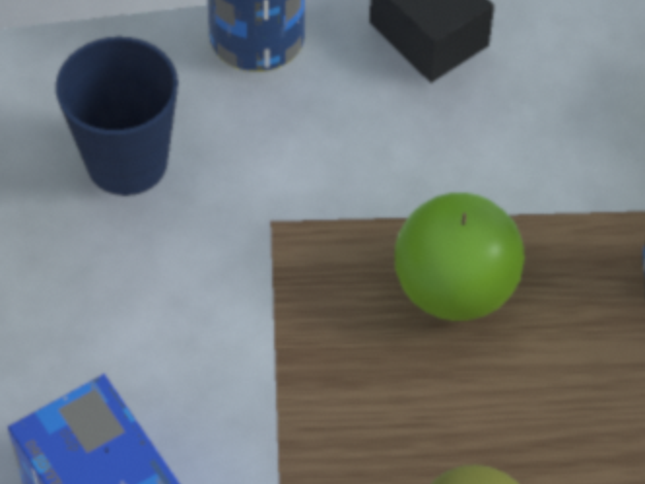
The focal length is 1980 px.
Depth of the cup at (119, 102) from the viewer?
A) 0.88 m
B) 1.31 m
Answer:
B
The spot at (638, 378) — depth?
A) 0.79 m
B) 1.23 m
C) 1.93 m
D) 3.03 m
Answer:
B
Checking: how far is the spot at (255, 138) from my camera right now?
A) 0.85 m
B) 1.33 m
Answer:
B
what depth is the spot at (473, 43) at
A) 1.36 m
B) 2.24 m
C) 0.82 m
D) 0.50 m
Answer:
A
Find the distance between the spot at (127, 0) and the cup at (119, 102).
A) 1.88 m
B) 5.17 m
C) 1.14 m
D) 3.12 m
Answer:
C
